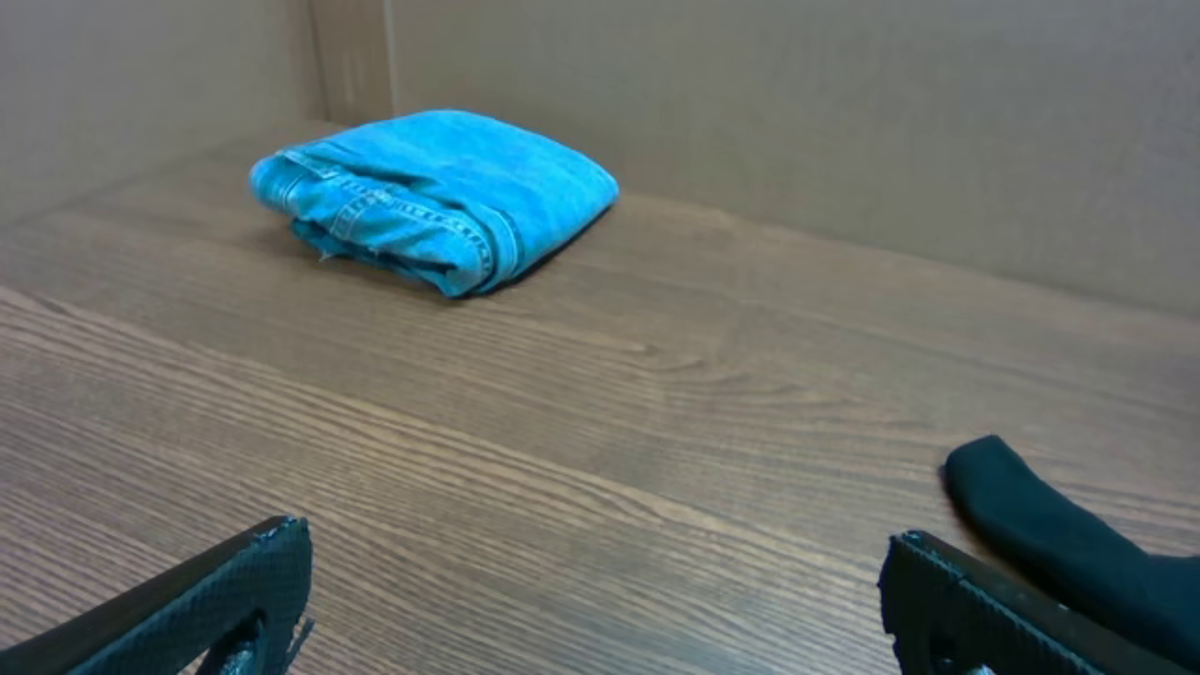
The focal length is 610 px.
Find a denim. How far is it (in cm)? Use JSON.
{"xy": [439, 195], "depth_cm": 42.6}
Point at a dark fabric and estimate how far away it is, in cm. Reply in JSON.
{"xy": [1135, 589], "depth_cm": 27.0}
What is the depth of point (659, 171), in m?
0.61
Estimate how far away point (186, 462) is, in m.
0.29
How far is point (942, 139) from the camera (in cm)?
52.1
